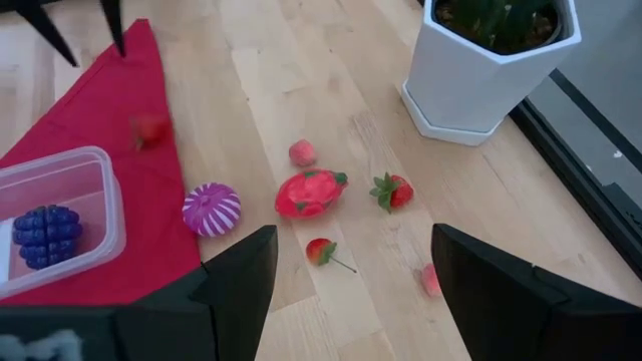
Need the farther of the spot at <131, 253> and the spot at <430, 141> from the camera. My answer is the spot at <430, 141>.
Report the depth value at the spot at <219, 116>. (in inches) Estimated at 16.0 in.
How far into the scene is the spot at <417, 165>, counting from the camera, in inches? I'd say 14.7 in.
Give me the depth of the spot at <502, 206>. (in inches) It's about 13.8 in away.
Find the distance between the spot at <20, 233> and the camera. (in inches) Maybe 11.5 in.
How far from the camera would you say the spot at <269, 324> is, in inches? About 11.7 in from the camera.
